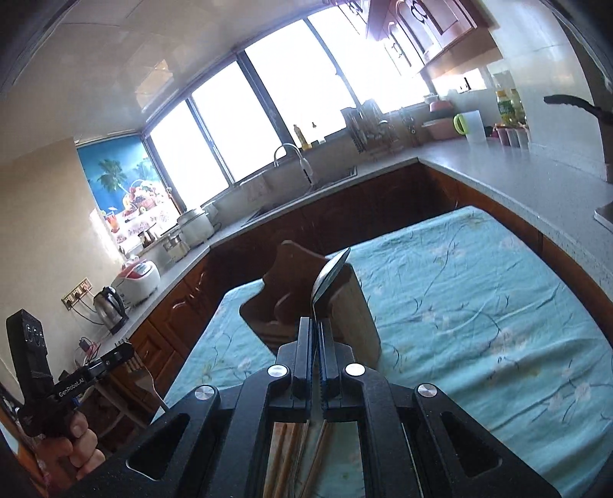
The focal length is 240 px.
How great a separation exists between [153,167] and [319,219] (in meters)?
1.96

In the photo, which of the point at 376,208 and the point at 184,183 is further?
the point at 184,183

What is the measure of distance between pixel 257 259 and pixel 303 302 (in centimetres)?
129.2

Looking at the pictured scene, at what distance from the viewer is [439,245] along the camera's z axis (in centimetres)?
43.9

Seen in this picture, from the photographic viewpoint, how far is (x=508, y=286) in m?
0.26

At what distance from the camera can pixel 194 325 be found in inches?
47.95

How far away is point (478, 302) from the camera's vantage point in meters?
0.28

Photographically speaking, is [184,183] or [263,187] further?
[184,183]

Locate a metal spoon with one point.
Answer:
(329,277)

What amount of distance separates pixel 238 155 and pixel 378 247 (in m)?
1.86

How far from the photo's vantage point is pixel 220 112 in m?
1.72

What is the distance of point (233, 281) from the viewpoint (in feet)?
5.38

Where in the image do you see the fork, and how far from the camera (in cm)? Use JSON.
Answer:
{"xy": [143, 377], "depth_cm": 19.3}

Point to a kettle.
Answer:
(109,308)

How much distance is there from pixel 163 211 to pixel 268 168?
1166 mm

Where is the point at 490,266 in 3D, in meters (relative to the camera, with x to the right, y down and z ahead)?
(0.301, 0.006, 0.313)

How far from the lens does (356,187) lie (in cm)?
118.3

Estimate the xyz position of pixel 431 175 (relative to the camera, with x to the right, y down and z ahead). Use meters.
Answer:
(0.554, -0.401, 0.932)

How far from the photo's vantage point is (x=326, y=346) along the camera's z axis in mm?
94

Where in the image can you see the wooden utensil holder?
(306, 306)

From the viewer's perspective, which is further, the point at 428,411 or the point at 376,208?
the point at 376,208
